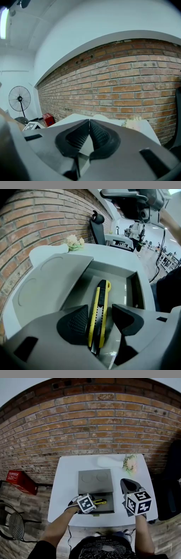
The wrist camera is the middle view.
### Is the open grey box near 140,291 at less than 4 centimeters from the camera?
No

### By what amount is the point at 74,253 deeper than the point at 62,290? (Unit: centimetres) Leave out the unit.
21.1

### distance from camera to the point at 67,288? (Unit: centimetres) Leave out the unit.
9.0

